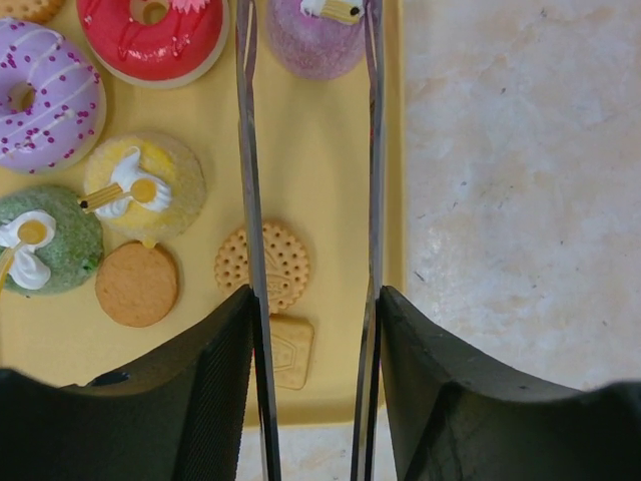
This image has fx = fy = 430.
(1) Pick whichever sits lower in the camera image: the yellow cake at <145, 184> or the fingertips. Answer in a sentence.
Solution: The fingertips are lower in the camera image.
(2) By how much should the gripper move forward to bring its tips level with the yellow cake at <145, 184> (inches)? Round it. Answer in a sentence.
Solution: The forward offset of the yellow cake at <145, 184> from the gripper's fingertips along the gripper's pointing direction is 2 in.
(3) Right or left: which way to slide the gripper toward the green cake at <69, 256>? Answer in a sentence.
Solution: To bring the tool in line with the green cake at <69, 256>, nudge it left.
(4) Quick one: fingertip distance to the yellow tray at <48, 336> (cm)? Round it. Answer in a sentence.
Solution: From the fingertips, the distance to the yellow tray at <48, 336> comes to 17 cm.
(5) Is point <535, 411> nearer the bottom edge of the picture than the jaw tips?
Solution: Yes.
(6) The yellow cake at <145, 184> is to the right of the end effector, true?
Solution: no
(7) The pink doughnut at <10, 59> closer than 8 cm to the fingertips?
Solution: no
